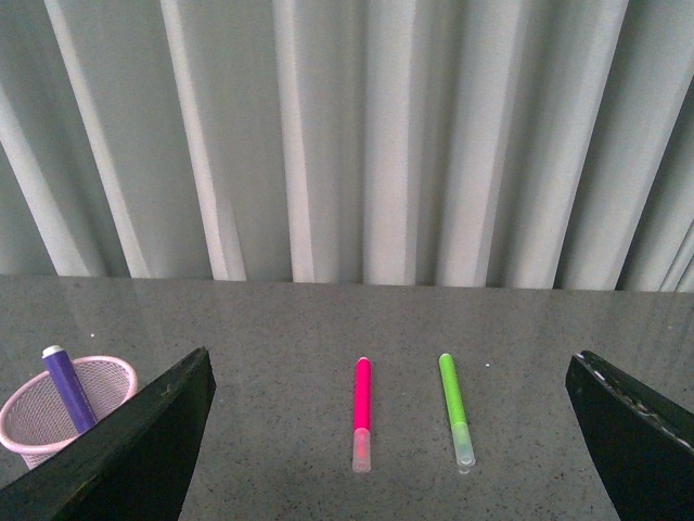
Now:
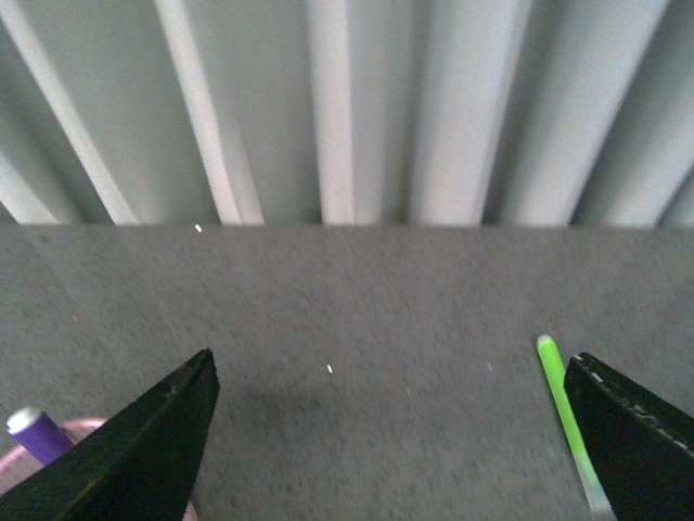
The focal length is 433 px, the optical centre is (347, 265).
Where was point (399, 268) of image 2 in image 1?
[345, 311]
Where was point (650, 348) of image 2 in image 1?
[527, 366]
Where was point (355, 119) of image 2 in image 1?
[309, 198]
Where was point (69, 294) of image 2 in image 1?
[90, 320]
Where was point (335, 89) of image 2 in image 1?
[295, 177]
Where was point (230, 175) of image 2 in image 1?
[221, 236]
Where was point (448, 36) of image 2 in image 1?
[371, 145]
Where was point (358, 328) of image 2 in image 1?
[304, 347]
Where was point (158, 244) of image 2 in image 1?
[163, 291]
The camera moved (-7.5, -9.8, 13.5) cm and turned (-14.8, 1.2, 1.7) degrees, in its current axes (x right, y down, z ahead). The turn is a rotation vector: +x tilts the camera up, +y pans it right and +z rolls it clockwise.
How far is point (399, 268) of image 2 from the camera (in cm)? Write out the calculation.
In image 1: (345, 311)
Lens distortion: small
Corrected for the turn = (345, 311) rotated by (14.8, -1.2, -1.7) degrees = (336, 199)
Parallax in y = 199 - 268 = -69 px
Pixels from centre = 199 - 265 = -66 px
Depth = (focal length · move down - pixels from centre · move ahead) / parallax = (433 · (-9.8) - (-66) · 13.5) / (-69) = (-4243.4 - (-891)) / (-69) = -3352.4 / (-69) = 48.6 cm
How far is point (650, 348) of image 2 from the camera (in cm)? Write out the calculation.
In image 1: (527, 366)
Lens distortion: small
Corrected for the turn = (527, 366) rotated by (14.8, -1.2, -1.7) degrees = (513, 247)
Parallax in x = 513 - 650 = -137 px
Pixels from centre = 513 - 347 = 166 px
Depth = (focal length · move right - pixels from centre · move ahead) / parallax = (433 · (-7.5) - 166 · 13.5) / (-137) = (-3247.5 - 2241) / (-137) = -5488.5 / (-137) = 40.1 cm
